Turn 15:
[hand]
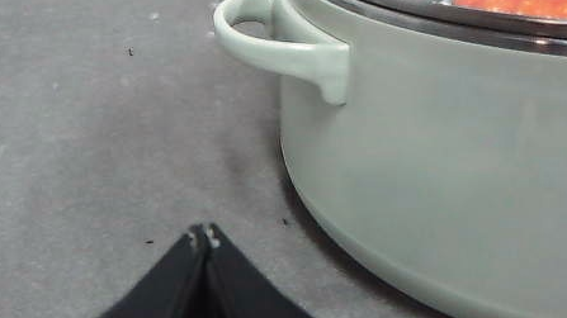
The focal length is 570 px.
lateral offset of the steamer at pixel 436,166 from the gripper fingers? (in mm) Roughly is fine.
About 77 millimeters right.

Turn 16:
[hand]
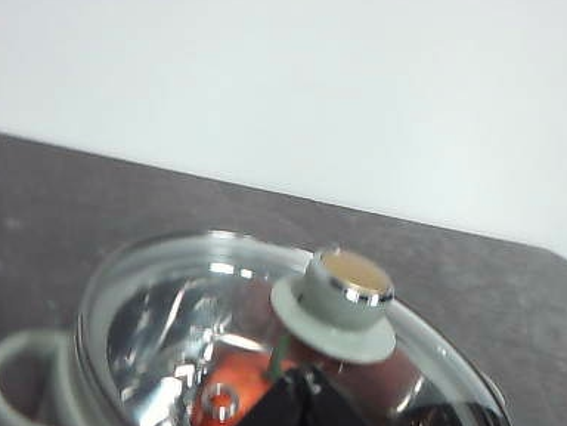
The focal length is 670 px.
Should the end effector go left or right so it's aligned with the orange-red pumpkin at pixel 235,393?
Left, I think.

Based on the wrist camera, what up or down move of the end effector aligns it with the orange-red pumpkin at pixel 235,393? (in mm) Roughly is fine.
I'd say 130 millimeters down.

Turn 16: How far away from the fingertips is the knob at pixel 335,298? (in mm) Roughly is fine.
It measures 186 millimeters.

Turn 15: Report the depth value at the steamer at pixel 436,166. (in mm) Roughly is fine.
The steamer at pixel 436,166 sits about 191 millimeters away.

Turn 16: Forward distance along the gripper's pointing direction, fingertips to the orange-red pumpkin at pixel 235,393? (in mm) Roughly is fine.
205 millimeters more.

